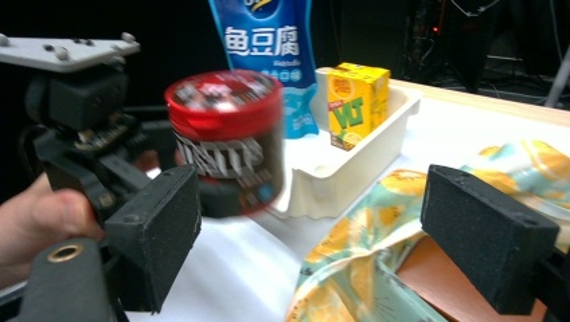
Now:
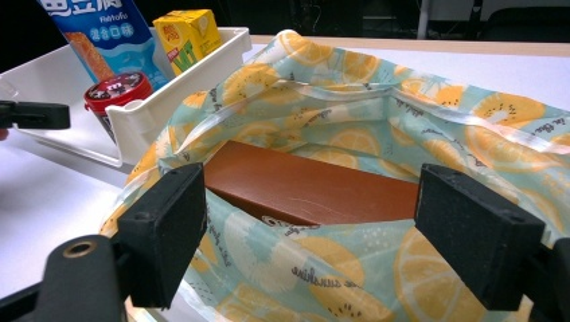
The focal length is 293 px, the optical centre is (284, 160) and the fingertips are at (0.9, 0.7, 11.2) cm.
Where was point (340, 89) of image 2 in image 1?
out of view
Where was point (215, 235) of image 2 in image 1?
out of view
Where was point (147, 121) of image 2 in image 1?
[328, 186]
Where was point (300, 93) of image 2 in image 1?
[528, 205]
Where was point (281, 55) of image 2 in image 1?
[524, 166]
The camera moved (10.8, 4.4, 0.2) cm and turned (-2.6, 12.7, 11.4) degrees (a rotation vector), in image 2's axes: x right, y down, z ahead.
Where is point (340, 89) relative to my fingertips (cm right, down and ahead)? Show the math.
In image 1: out of view, so can't triangulate
Depth ≈ 23.1 cm
Right of the camera = (x − centre x) × depth ÷ focal length = (340 − 284) × 23.1 ÷ 293 = 4.4 cm
Down from the camera = (y − centre y) × depth ÷ focal length = (89 − 160) × 23.1 ÷ 293 = -5.6 cm
Offset = (right, down, depth) − fingertips = (4.4, -5.6, 23.1) − (0.9, 0.7, 11.2) = (3.5, -6.3, 11.9) cm
Between the fingers? no
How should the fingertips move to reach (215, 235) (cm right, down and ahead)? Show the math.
In image 1: out of view, so can't triangulate
Depth ≈ 14.9 cm
Right of the camera = (x − centre x) × depth ÷ focal length = (215 − 284) × 14.9 ÷ 293 = -3.5 cm
Down from the camera = (y − centre y) × depth ÷ focal length = (235 − 160) × 14.9 ÷ 293 = 3.8 cm
Offset = (right, down, depth) − fingertips = (-3.5, 3.8, 14.9) − (0.9, 0.7, 11.2) = (-4.4, 3.1, 3.7) cm
Between the fingers? no
